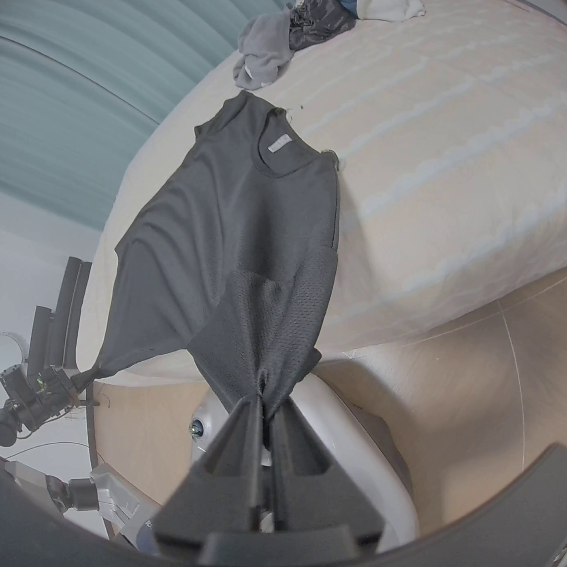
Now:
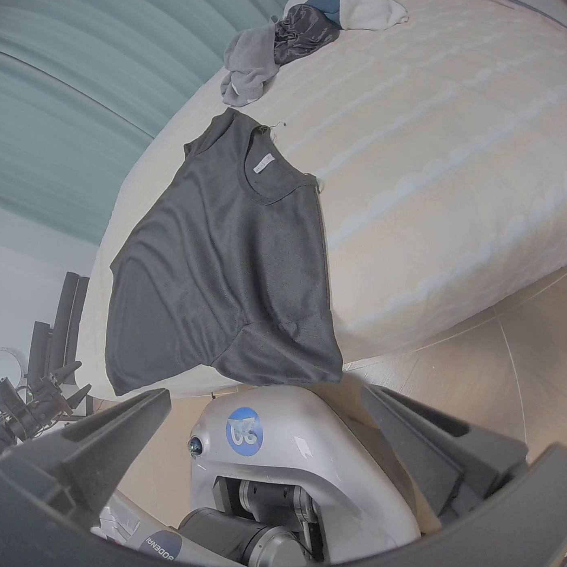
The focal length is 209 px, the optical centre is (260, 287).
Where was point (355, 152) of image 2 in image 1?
[374, 134]
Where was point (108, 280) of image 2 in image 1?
[112, 262]
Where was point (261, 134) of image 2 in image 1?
[276, 116]
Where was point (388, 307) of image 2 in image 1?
[406, 287]
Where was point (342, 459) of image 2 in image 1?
[347, 445]
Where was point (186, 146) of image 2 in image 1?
[196, 128]
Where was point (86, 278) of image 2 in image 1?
[88, 263]
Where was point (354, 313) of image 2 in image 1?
[372, 292]
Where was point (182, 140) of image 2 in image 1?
[193, 122]
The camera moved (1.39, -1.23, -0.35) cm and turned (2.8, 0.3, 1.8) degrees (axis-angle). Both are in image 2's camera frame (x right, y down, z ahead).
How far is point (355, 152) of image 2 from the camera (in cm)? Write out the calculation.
Same point in image 1: (374, 134)
Lens distortion: too large to triangulate
Depth by eye ≈ 17.7 cm
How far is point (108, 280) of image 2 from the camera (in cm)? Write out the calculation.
Same point in image 1: (112, 262)
Lens distortion: too large to triangulate
Depth by eye ≈ 62.4 cm
